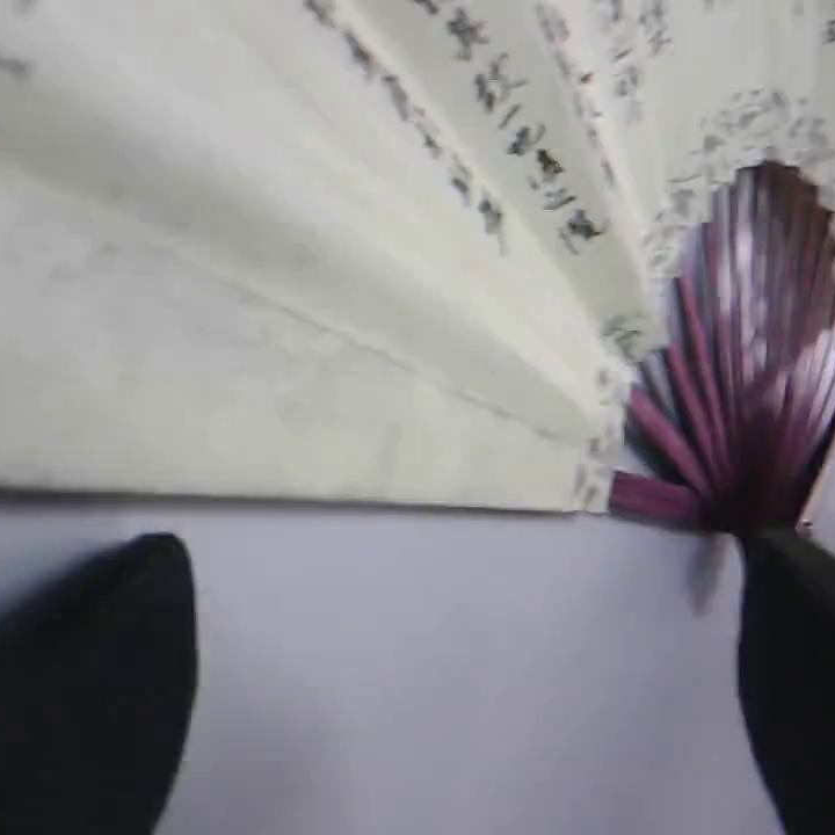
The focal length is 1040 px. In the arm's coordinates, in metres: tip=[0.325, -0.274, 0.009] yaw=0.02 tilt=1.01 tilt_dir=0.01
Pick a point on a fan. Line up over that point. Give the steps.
Fan: pixel (23, 160)
Where the gripper would land: (248, 531)
Error right in the image ~ -0.027 m
Error up in the image ~ 0.054 m
Image right, in the arm's axes = (cos(yaw), sin(yaw)) = (cos(0.02), sin(0.02)) = (1.000, 0.020)
Image up, in the arm's axes = (-sin(yaw), cos(yaw)) = (-0.020, 1.000)
Move = error right * image right + error up * image up = -0.027 * (1.000, 0.020) + 0.054 * (-0.020, 1.000) = (-0.028, 0.053) m
New position = tip + move = (0.325, -0.274) + (-0.028, 0.053) = (0.297, -0.221) m
Length of the move = sqrt((-0.028)**2 + 0.053**2) = 0.060 m
Lined up already (within 0.02 m)? 0.060 >= 0.02, so no
